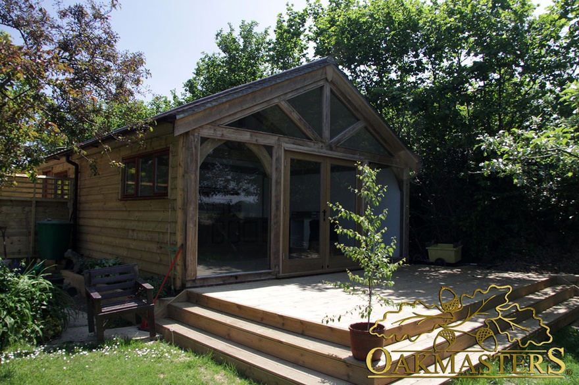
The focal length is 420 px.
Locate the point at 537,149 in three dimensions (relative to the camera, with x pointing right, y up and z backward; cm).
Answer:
(357, 62, -600)

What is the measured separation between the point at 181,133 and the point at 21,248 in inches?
235

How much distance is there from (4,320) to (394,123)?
40.1 feet

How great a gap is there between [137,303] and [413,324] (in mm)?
3241

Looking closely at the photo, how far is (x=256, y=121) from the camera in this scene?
6.91 metres

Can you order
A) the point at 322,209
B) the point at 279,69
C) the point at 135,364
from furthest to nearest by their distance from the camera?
the point at 279,69 > the point at 322,209 > the point at 135,364

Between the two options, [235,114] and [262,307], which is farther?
[235,114]

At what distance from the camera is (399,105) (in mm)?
11898

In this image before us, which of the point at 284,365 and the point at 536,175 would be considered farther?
the point at 536,175

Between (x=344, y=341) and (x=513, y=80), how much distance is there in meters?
9.28

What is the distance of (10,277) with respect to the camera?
486 centimetres

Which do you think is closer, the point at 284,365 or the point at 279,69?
the point at 284,365

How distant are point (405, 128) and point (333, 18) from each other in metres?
6.78

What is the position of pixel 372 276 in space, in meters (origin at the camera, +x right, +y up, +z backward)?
(0.68, -0.70, -3.46)

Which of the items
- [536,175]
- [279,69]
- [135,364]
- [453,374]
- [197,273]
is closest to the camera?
[453,374]

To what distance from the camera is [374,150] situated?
30.5ft

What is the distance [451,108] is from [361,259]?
7.69m

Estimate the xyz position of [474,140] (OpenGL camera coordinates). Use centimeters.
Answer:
(432, 122, -978)

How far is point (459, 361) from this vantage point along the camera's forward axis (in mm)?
3867

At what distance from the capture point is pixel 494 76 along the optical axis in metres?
10.4

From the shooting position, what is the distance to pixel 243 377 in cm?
394

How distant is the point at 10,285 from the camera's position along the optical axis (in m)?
4.78

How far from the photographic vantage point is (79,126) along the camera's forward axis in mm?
5707
